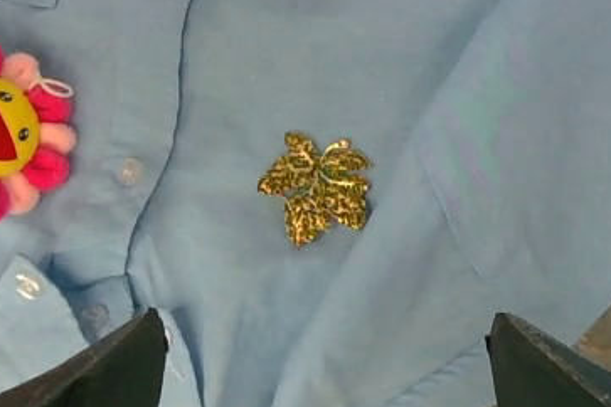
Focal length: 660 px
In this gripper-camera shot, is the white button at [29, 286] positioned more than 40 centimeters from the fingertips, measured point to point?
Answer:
no
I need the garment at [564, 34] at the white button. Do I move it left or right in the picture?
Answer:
left
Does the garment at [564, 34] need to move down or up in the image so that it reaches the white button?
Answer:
down
